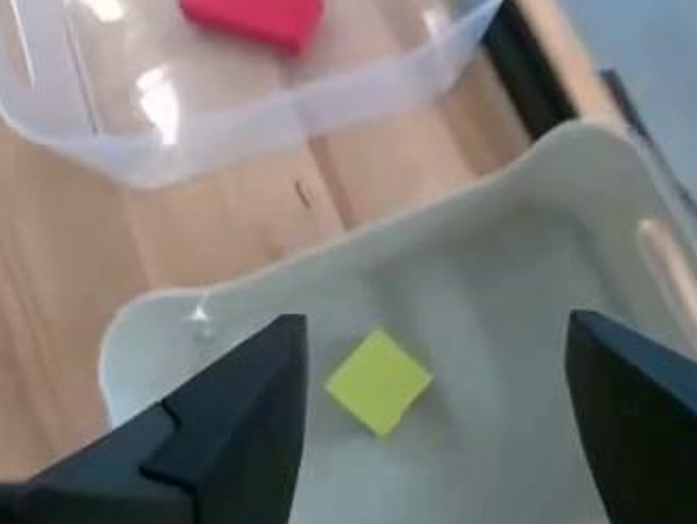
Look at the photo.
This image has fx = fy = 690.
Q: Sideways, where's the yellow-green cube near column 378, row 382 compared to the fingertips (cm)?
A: Left by 1.1 centimetres.
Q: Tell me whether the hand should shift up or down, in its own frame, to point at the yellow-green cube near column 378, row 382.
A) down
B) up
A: A
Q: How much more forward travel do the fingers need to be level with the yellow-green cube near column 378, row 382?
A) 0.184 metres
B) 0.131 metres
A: B
